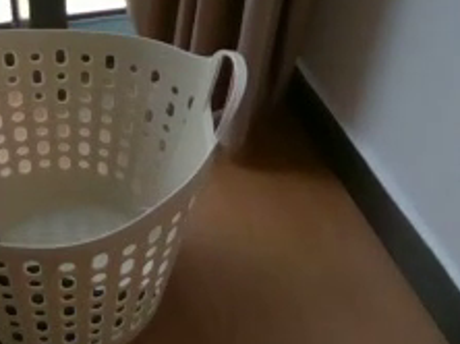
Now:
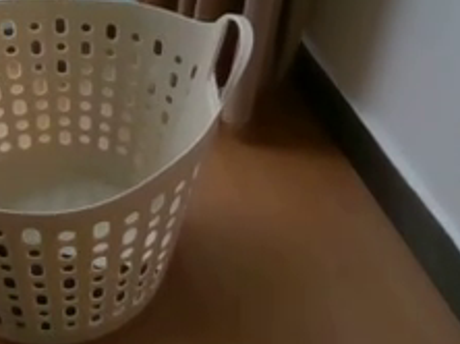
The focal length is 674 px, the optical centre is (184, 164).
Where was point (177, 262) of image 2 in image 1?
[172, 287]
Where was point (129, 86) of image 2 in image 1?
[127, 113]
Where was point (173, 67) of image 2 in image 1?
[169, 97]
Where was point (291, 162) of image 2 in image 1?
[286, 184]
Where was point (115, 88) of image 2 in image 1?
[113, 115]
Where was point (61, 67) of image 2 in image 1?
[61, 95]
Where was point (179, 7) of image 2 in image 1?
[176, 32]
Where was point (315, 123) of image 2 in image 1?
[311, 145]
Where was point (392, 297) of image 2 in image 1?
[385, 320]
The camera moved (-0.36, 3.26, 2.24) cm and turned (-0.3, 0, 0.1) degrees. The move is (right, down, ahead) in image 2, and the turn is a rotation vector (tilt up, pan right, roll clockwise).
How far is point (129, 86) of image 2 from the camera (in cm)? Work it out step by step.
In image 1: (127, 113)
Lens distortion: small
Corrected for the turn = (127, 113) rotated by (0.3, 0, -0.1) degrees = (127, 110)
Disparity in y = 110 − 86 = 24 px
Pixels from centre = 110 − 164 = -54 px
Depth = (focal length × move down − pixels from centre × move ahead) / disparity = (674 × 3.26 − (-54) × 2.24) / 24 = (2197.24 − (-120.96)) / 24 = 2318.2 / 24 = 96.6 cm
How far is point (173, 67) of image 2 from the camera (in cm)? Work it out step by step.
In image 1: (169, 97)
Lens distortion: small
Corrected for the turn = (169, 97) rotated by (0.3, 0, -0.1) degrees = (169, 93)
Disparity in y = 93 − 67 = 26 px
Pixels from centre = 93 − 164 = -71 px
Depth = (focal length × move down − pixels from centre × move ahead) / disparity = (674 × 3.26 − (-71) × 2.24) / 26 = (2197.24 − (-159.04)) / 26 = 2356.28 / 26 = 90.6 cm
